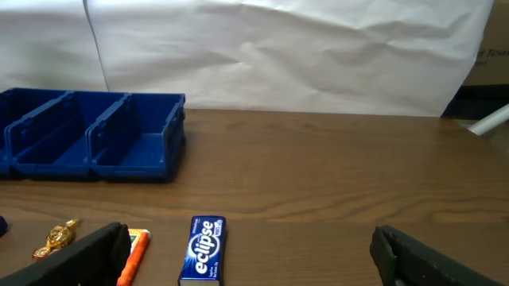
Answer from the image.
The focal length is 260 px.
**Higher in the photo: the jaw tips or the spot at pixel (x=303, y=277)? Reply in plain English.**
In the photo, the jaw tips appear higher than the spot at pixel (x=303, y=277).

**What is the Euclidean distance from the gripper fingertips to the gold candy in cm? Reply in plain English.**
It measures 27.6 cm.

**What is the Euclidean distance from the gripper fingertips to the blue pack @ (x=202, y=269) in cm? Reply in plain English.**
It measures 16.7 cm.

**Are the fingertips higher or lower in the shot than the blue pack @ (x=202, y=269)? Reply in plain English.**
The fingertips are higher in the shot.

